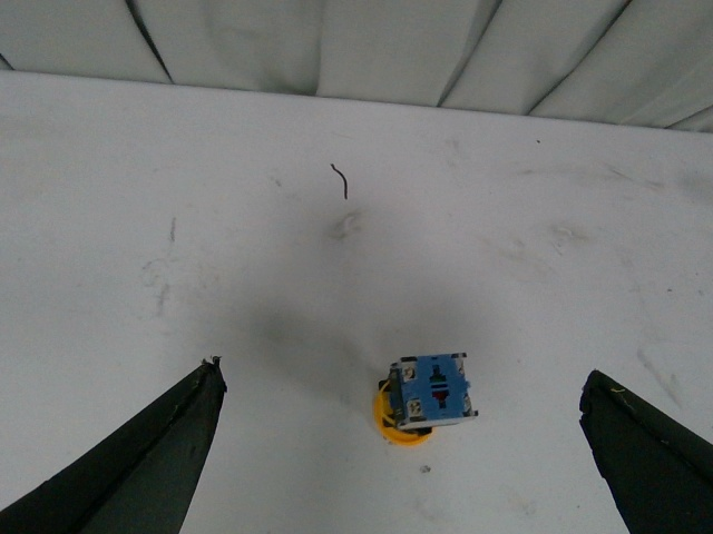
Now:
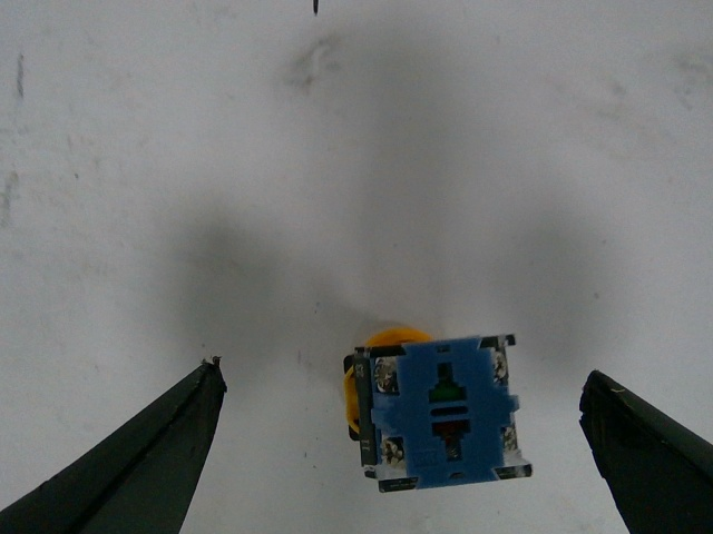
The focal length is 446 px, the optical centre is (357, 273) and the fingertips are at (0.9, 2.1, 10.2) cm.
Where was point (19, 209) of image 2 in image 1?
[169, 306]
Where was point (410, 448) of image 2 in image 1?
[422, 402]
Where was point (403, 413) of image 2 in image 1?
[419, 386]
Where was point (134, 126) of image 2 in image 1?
[239, 259]
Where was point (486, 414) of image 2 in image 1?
[456, 387]
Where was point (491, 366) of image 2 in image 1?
[456, 367]
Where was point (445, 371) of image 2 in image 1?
[436, 368]
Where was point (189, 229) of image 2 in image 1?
[272, 319]
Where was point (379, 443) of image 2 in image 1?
[406, 404]
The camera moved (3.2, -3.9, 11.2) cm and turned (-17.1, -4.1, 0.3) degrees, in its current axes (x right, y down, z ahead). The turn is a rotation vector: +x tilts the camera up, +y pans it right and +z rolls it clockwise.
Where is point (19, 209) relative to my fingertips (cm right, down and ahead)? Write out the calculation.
Same point in image 1: (169, 306)
Lens distortion: small
Without the rotation = (169, 306) rotated by (17.1, 4.1, -0.3) degrees = (202, 173)
Disparity in x = 202 - 19 = 183 px
Pixels from centre = 202 - 357 = -155 px
Depth = (focal length * move right - pixels from centre * move ahead) / disparity = (446 * 3.2 - (-155) * 11.2) / 183 = (1427.2 - (-1736)) / 183 = 3163.2 / 183 = 17.3 cm
Right of the camera: about -13.3 cm
Down from the camera: about -2.5 cm
Offset = (right, down, depth) - fingertips = (-13.3, -2.5, 17.3) - (0.9, 2.1, 10.2) = (-14.2, -4.6, 7.1) cm
Is that point where the fingertips would close? no
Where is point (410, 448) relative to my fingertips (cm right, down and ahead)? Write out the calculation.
Same point in image 1: (422, 402)
Lens distortion: small
Without the rotation = (422, 402) rotated by (17.1, 4.1, -0.3) degrees = (452, 266)
Disparity in y = 266 - 448 = -182 px
Pixels from centre = 266 - 273 = -7 px
Depth = (focal length * move down - pixels from centre * move ahead) / disparity = (446 * (-3.9) - (-7) * 11.2) / (-182) = (-1739.4 - (-78.4)) / (-182) = -1661 / (-182) = 9.1 cm
Right of the camera = (x - centre x) * depth / focal length = (410 - 357) * 9.1 / 446 = 1.1 cm
Down from the camera = (y - centre y) * depth / focal length = (448 - 273) * 9.1 / 446 = 3.6 cm
Offset = (right, down, depth) - fingertips = (1.1, 3.6, 9.1) - (0.9, 2.1, 10.2) = (0.2, 1.5, -1.1) cm
Is that point where the fingertips would close? yes
